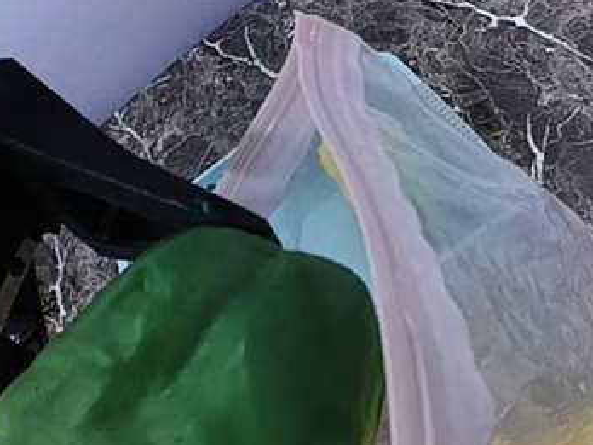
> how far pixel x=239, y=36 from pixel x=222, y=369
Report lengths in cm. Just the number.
72.5
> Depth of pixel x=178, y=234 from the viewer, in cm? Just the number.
10.5
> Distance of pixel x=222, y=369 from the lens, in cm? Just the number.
8.5
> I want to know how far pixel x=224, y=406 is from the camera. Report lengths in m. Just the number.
0.081
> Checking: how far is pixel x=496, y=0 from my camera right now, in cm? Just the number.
57.3
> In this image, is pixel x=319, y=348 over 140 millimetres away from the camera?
no
